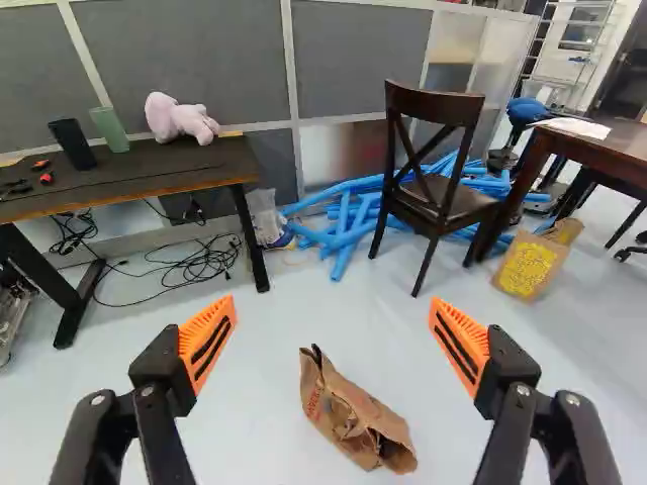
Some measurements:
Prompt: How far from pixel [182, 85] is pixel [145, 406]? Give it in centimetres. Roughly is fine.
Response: Roughly 148cm in a straight line.

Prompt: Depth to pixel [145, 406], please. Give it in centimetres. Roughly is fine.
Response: Estimated at 10cm.

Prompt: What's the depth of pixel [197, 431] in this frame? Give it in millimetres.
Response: About 817mm from the camera.

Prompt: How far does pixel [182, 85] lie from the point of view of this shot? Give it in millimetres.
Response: About 1118mm.

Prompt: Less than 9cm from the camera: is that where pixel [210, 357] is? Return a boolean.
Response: False

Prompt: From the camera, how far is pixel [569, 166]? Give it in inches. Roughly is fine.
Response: Estimated at 98in.

